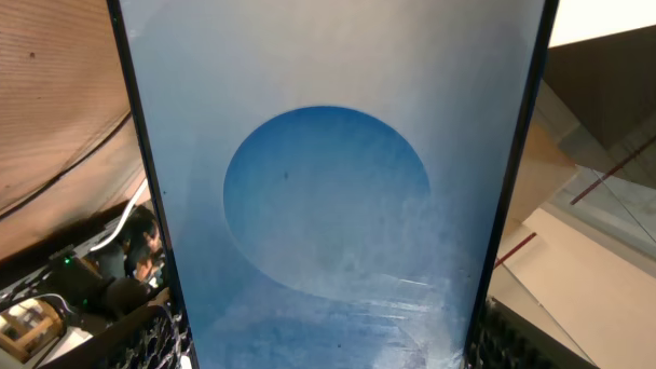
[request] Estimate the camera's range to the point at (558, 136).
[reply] Approx. 924 millimetres
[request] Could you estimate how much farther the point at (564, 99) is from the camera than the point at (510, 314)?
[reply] Approx. 814 millimetres
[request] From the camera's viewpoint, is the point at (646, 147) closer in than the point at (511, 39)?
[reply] No
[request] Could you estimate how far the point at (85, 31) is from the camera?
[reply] Approx. 239 millimetres
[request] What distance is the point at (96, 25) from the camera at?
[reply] Approx. 243 millimetres
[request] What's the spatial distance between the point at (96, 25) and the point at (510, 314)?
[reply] Approx. 296 millimetres
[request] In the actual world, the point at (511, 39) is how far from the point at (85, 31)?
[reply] Approx. 276 millimetres
